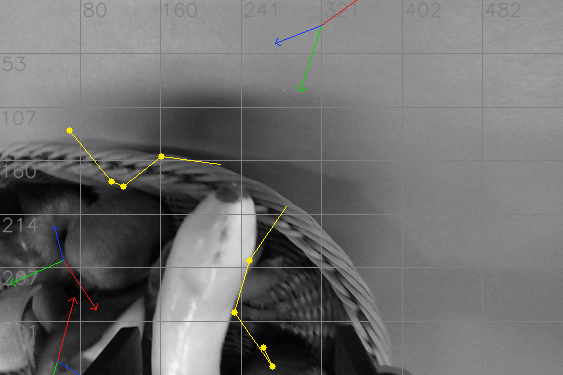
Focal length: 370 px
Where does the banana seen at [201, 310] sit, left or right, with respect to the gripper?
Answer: Left.
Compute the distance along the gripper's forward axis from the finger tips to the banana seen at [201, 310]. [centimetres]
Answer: 1.7 centimeters.
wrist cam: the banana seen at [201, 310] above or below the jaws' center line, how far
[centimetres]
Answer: Up: 0.5 centimeters.
